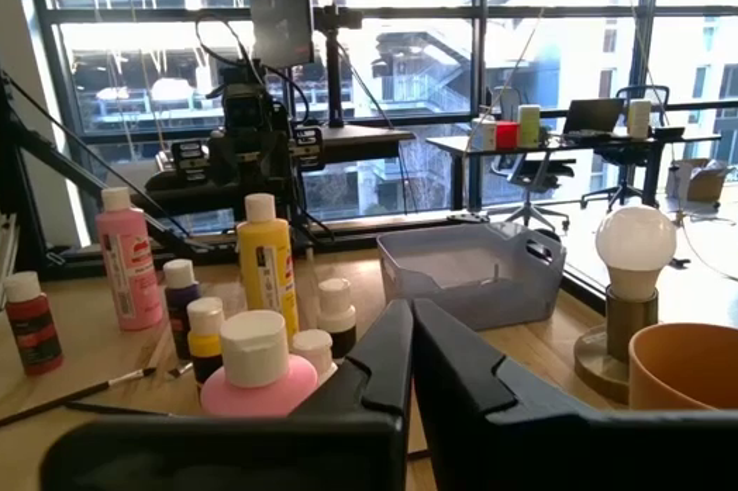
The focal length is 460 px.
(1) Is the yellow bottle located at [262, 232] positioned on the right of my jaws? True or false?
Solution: false
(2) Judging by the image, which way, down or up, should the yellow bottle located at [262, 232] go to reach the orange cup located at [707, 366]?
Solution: down
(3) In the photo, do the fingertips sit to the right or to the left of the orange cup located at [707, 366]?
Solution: left
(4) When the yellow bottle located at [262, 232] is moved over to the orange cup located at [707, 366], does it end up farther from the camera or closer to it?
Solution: closer
